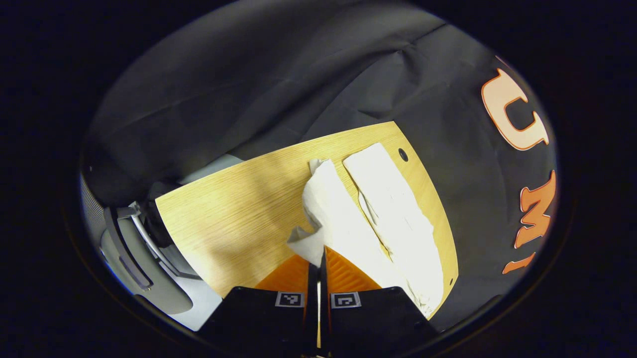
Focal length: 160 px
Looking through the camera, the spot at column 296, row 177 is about 22.6 cm away.
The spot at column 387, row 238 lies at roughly 26.8 cm from the camera.
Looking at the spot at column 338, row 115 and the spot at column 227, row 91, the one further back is the spot at column 338, row 115.
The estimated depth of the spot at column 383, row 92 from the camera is 43.4 cm.
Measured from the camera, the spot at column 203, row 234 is 13.2 cm away.
